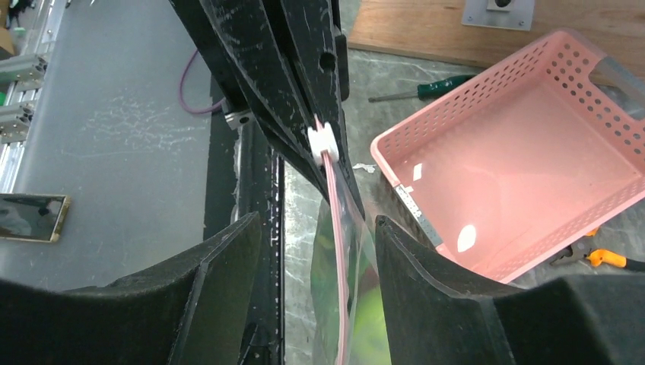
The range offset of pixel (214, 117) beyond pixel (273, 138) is 36.0 centimetres.
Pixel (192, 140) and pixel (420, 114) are 37.0 centimetres apart.
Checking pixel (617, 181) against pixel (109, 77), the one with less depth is pixel (617, 181).
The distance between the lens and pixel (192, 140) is 54.9 centimetres.
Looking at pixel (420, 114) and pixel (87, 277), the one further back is pixel (87, 277).
